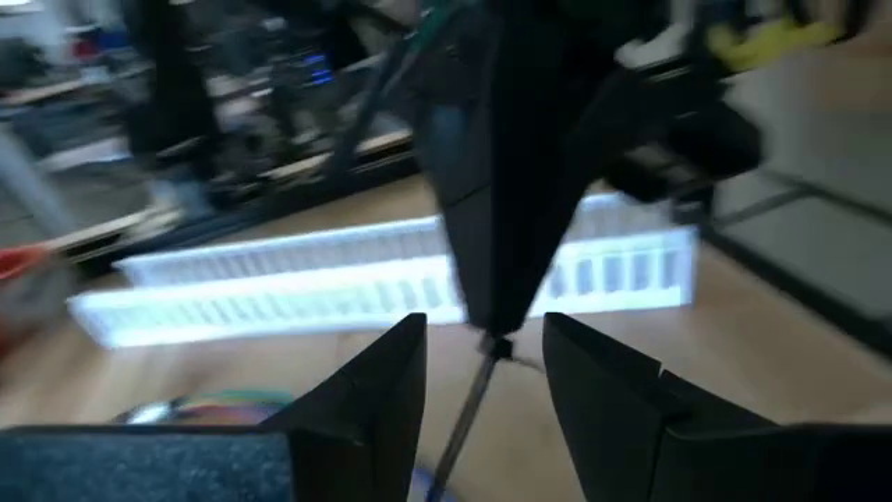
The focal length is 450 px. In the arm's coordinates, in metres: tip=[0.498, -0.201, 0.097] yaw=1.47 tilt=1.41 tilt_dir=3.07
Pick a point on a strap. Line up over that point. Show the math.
Strap: pixel (467, 405)
Spot straight below the gripper: (491, 333)
Offset right in the image ≈ -0.024 m
Offset up in the image ≈ 0.065 m (as if seen from straight overhead; perspective puts the point's pixel below the landing spot)
Image right, in the arm's axes = (cos(yaw), sin(yaw)) = (cos(1.47), sin(1.47)) = (0.101, 0.995)
Image up, in the arm's axes = (-sin(yaw), cos(yaw)) = (-0.995, 0.101)
Move = offset right × image right + offset up × image up = -0.024 × (0.101, 0.995) + 0.065 × (-0.995, 0.101) = (-0.067, -0.017) m
New position = tip + move = (0.498, -0.201) + (-0.067, -0.017) = (0.431, -0.218) m
Distance to move = √((-0.067)² + (-0.017)²) = 0.069 m
Lined up before moving (within 0.02 m)? 0.069 ≥ 0.02, so no
